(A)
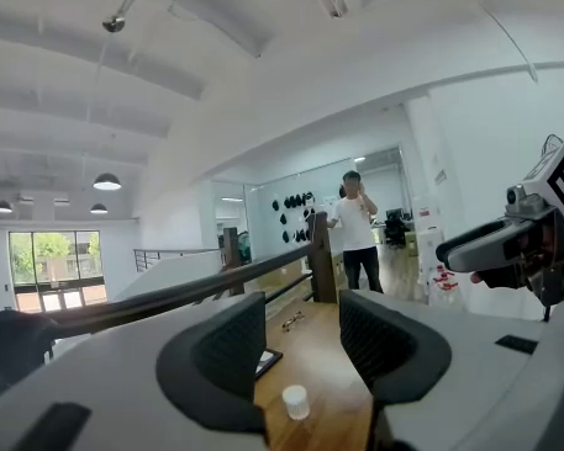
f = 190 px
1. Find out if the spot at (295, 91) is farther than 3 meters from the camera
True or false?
false
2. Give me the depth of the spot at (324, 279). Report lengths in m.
1.69
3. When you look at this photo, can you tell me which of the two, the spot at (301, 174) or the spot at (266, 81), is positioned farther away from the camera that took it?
spot at (301, 174)
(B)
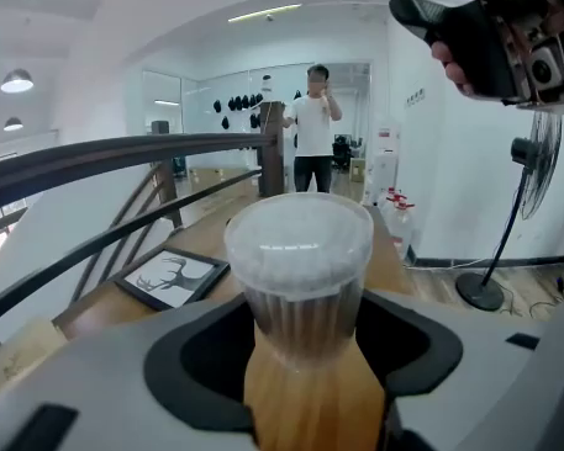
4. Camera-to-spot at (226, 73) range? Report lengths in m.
2.83
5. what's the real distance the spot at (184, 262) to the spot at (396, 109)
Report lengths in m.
2.78
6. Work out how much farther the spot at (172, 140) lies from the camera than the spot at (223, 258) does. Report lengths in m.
0.09
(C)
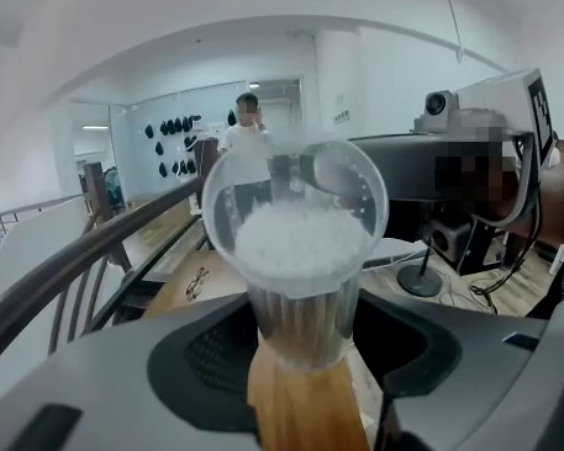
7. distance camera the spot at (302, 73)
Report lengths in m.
2.52
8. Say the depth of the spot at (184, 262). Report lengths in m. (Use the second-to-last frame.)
0.40
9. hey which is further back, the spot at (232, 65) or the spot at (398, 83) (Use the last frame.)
spot at (232, 65)
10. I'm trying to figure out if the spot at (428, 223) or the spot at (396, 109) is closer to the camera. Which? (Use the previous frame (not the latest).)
spot at (428, 223)
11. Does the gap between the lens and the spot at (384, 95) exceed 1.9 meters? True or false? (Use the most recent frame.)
false
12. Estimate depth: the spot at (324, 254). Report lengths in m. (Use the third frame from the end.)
1.72
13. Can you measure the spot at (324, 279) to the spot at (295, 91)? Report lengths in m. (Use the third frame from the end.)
1.95
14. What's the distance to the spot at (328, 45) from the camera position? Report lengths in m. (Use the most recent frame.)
1.60
